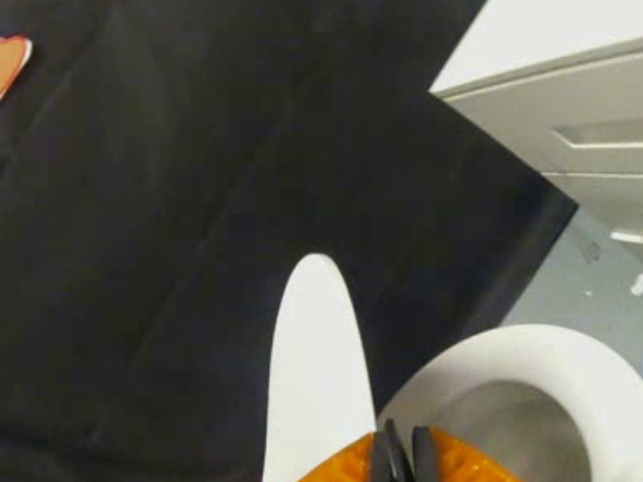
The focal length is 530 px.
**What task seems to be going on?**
The gripper seems to be handling or reaching for a long white object with a rounded tip.

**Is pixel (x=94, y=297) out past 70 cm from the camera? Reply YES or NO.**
YES

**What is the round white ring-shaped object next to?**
It is next to the long white piece with the rounded tip, near the gripper.

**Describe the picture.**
An orange-tipped gripper is by a long white rounded piece and a white ring-shaped object, with a black sheet behind them, a white drawer-like unit at the upper right and part of an orange shape at the upper left.

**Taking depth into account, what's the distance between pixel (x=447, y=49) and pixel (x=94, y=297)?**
92.0 cm

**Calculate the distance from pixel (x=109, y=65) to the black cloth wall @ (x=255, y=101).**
29.5 cm

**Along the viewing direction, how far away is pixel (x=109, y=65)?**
88.9 cm

